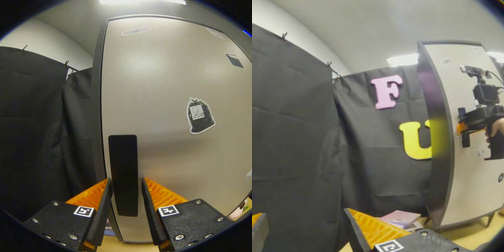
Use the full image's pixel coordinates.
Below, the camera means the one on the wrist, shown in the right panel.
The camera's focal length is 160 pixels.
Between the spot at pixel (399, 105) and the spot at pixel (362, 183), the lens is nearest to the spot at pixel (362, 183).
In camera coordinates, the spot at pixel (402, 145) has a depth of 1199 millimeters.
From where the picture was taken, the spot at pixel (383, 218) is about 713 millimeters away.
